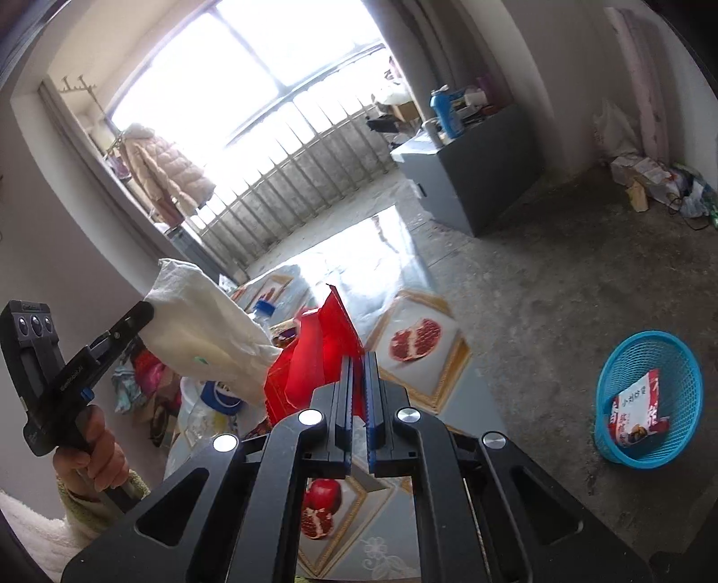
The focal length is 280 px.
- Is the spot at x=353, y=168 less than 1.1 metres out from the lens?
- Nope.
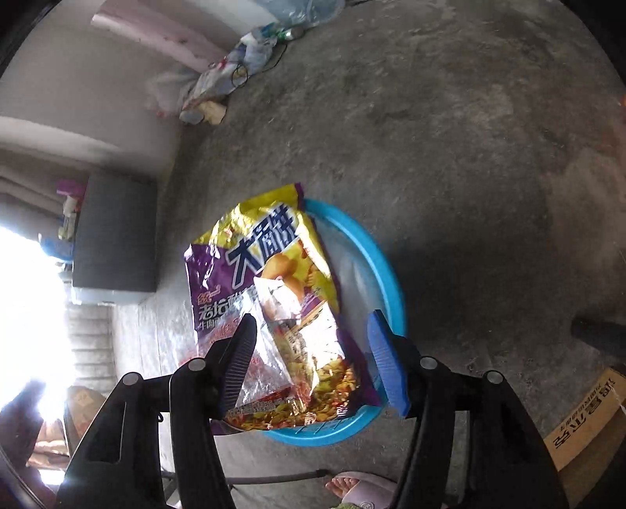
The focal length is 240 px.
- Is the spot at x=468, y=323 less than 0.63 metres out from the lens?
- Yep.
